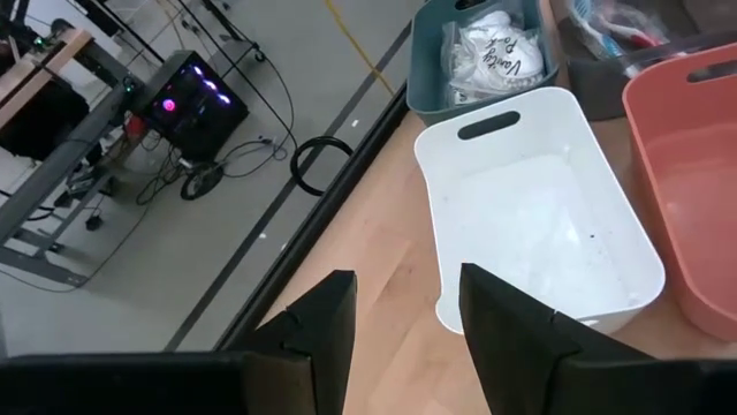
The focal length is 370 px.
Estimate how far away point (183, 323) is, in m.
1.693
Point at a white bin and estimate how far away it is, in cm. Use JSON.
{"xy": [536, 225], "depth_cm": 33.7}
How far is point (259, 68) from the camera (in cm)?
263.0
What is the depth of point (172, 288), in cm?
185.4
